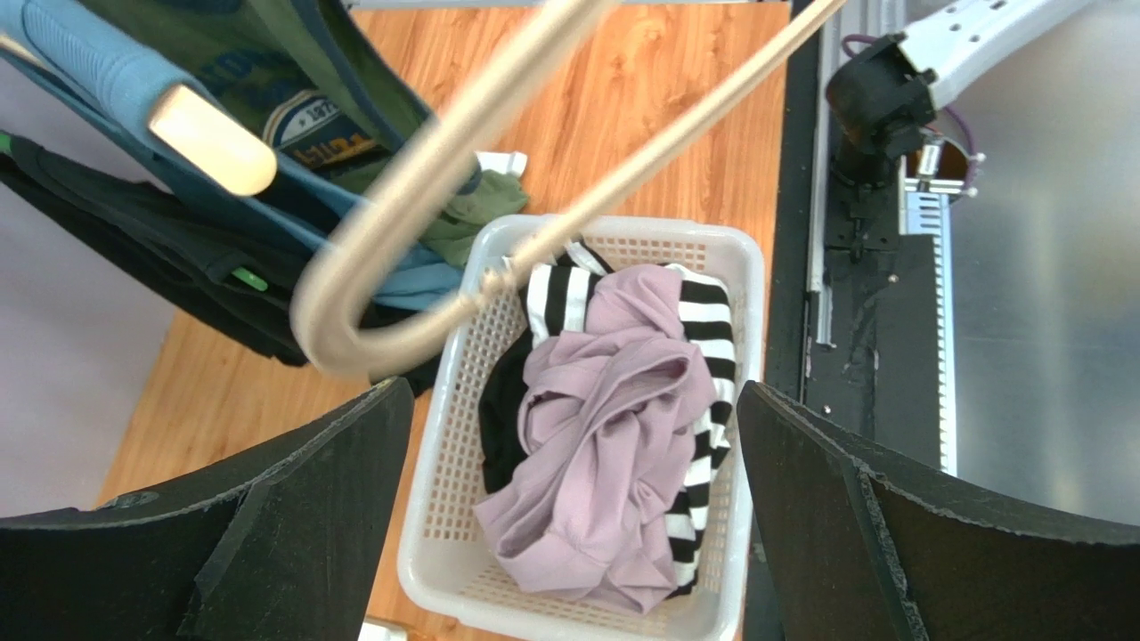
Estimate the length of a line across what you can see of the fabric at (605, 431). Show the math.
Real span ≈ 14.0 cm
Edge pixels: (519, 414), (693, 449)
Span in pixels = √((693 − 519)² + (449 − 414)²) = 177 px
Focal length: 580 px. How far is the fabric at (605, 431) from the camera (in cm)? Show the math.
Depth = focal length × real span ÷ span in pixels = 580 × 14.0 ÷ 177 = 45.9 cm
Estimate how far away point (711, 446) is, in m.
0.454
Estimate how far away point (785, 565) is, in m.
0.114
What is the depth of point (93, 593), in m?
0.054
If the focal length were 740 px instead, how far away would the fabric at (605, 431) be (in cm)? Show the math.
Depth = focal length × real span ÷ span in pixels = 740 × 14.0 ÷ 177 = 58.5 cm
